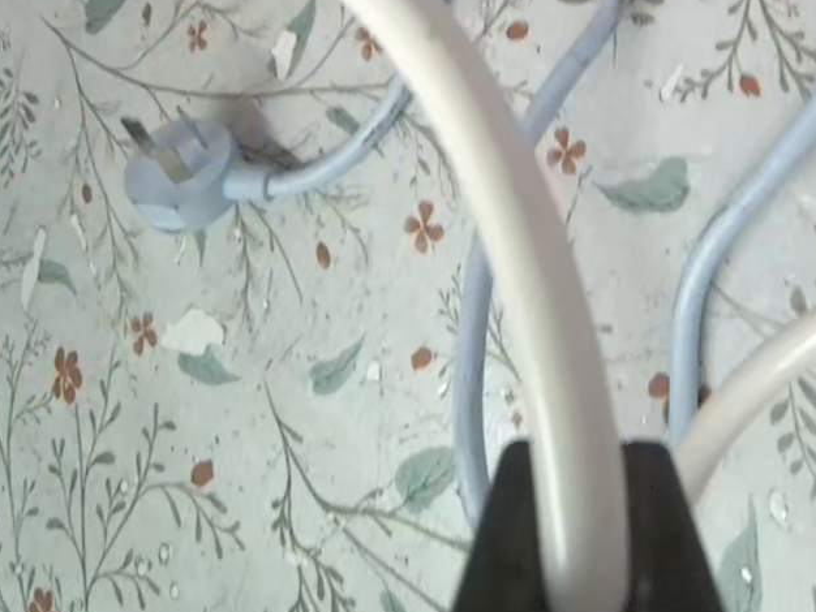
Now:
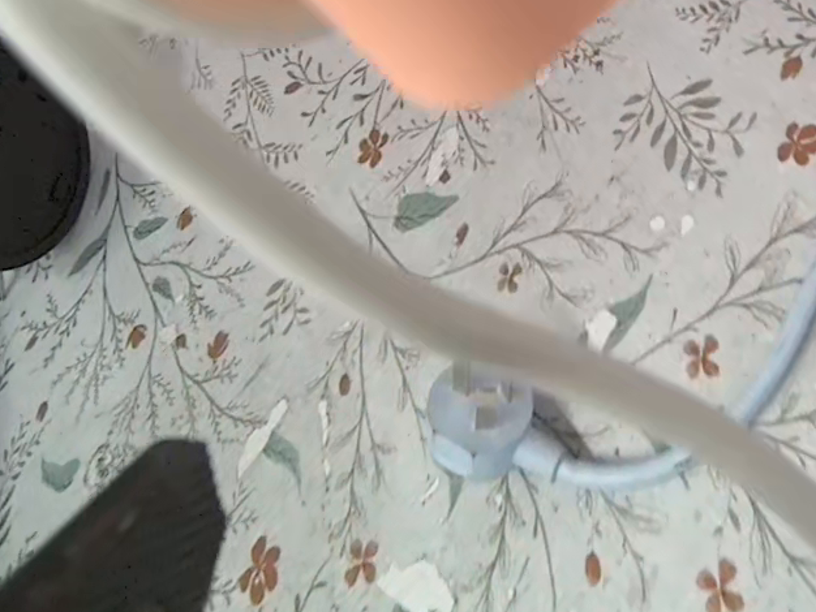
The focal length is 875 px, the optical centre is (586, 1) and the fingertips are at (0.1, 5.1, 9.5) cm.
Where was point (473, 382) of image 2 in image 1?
[161, 146]
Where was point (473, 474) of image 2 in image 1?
[194, 222]
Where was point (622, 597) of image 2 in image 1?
[350, 267]
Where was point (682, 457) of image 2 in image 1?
[370, 131]
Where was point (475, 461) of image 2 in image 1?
[181, 212]
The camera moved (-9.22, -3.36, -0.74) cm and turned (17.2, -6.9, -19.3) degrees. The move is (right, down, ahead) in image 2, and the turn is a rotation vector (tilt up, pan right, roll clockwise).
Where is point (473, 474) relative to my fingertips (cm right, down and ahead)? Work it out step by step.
In image 1: (194, 222)
Lens distortion: small
Corrected for the turn = (194, 222) rotated by (-17.2, 6.9, 19.3) degrees = (183, 367)
Shift in x = 183 - 473 = -290 px
Pixels from centre = 183 - 586 = -403 px
Depth = (focal length * move right - pixels from centre * move ahead) / shift = (875 * (-9.22) - (-403) * (-0.74)) / (-290) = (-8067.5 - 298.22) / (-290) = -8365.72 / (-290) = 28.8 cm
Right of the camera ≈ -3.7 cm
Down from the camera ≈ 14.5 cm
Offset = (right, down, depth) - fingertips = (-3.7, 14.5, 28.8) - (0.1, 5.1, 9.5) = (-3.8, 9.4, 19.3) cm
Between the fingers? no
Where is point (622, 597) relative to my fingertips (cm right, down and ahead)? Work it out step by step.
In image 1: (350, 267)
Lens distortion: small
Corrected for the turn = (350, 267) rotated by (-17.2, 6.9, 19.3) degrees = (307, 481)
Shift in x = 307 - 622 = -315 px
Pixels from centre = 307 - 586 = -279 px
Depth = (focal length * move right - pixels from centre * move ahead) / shift = (875 * (-9.22) - (-279) * (-0.74)) / (-315) = (-8067.5 - 206.46) / (-315) = -8273.96 / (-315) = 26.3 cm
Right of the camera ≈ 1.1 cm
Down from the camera ≈ 16.7 cm
Offset = (right, down, depth) - fingertips = (1.1, 16.7, 26.3) - (0.1, 5.1, 9.5) = (1.0, 11.6, 16.8) cm
Between the fingers? no
